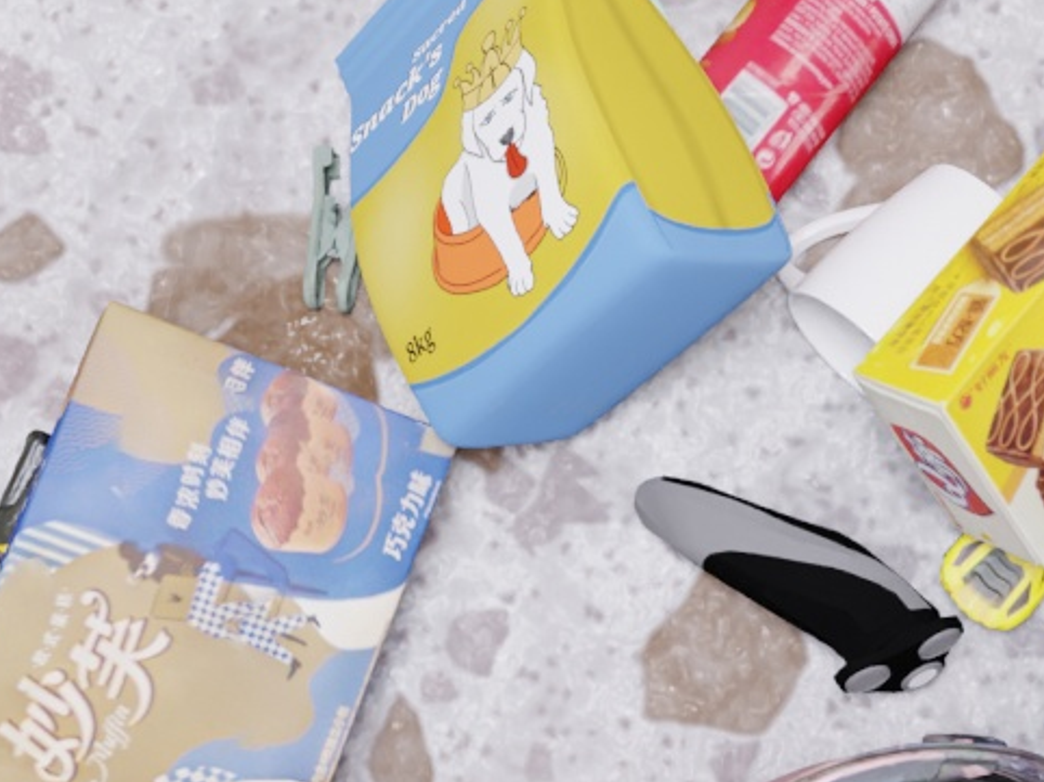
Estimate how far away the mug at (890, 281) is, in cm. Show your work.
Opposite edges: (967, 171), (815, 351)
Actual size ~ 10.6 cm
Size in pixels = sqrt((967 - 815)**2 + (351 - 171)**2) = 236 px
Focal length ~ 1990 px
Depth = focal length * actual size / size in pixels = 1990 * 10.6 / 236 = 89.4 cm
